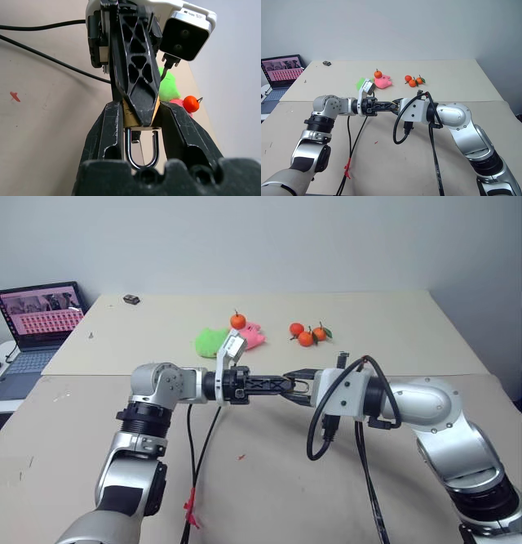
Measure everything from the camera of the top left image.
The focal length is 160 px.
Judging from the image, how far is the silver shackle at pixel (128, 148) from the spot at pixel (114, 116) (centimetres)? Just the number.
2.4
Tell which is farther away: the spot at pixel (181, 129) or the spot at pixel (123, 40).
spot at pixel (123, 40)
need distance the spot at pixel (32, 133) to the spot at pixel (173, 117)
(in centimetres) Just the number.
19.5
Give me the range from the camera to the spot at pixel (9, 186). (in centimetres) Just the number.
16.7
